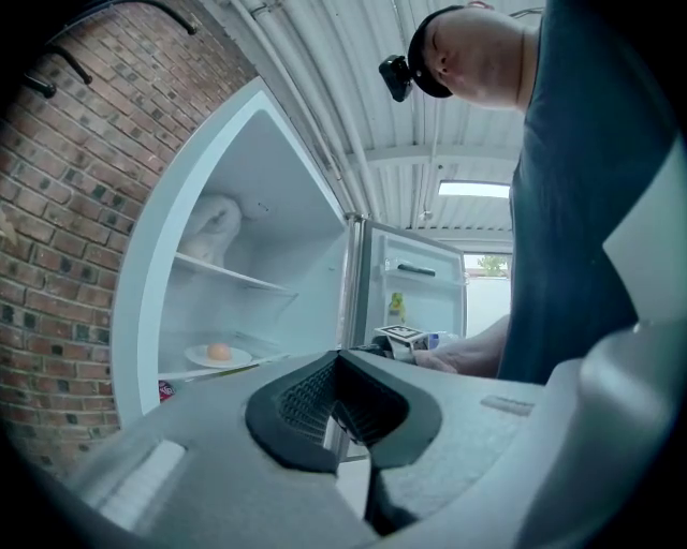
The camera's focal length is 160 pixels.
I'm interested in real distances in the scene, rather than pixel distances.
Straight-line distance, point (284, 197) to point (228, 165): 6.0 inches.
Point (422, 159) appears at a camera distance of 54.7 inches.
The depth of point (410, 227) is 121.3 inches.
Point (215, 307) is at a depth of 19.4 inches.
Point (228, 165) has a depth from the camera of 10.0 inches.
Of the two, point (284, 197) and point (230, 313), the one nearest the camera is point (284, 197).
